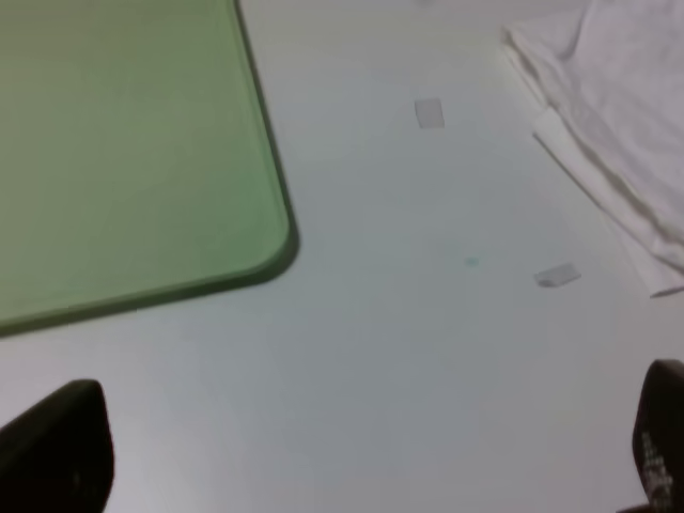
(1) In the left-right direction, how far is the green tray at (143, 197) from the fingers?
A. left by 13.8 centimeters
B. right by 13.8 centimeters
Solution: A.
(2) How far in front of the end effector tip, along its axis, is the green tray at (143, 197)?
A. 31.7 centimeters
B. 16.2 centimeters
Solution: A.
